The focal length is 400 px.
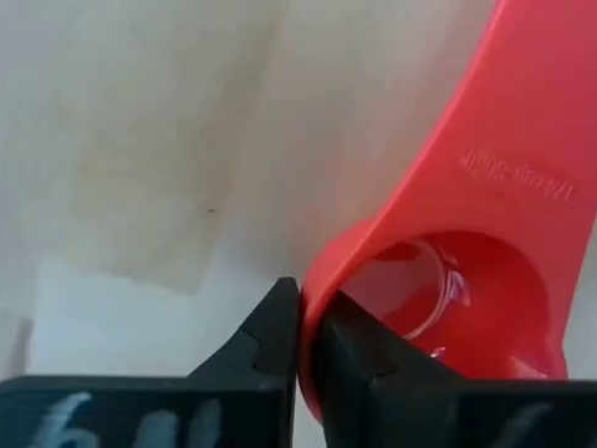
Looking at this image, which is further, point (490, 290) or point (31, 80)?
point (490, 290)

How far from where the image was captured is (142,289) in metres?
0.116

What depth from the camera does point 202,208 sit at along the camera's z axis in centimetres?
11.0

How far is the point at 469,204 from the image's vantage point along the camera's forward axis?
0.321 feet

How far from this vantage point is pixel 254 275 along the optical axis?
0.390ft

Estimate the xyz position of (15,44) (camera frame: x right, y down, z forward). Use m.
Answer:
(-0.067, -0.043, 0.090)

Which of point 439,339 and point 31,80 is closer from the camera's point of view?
point 31,80

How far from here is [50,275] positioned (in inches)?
4.38

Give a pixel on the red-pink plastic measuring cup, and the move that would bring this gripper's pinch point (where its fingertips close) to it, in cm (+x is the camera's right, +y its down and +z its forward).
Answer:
(465, 237), offset (4.1, -1.7, -0.3)

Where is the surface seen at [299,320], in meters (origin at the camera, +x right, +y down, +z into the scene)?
(0.000, 0.020, 0.084)

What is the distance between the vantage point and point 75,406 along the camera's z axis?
0.034m

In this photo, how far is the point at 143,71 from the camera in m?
0.096

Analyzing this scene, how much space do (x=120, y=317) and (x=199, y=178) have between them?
51 mm

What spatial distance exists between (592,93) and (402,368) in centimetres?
8.5

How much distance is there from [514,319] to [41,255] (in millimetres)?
133

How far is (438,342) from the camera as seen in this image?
116mm

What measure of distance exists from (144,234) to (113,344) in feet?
0.129
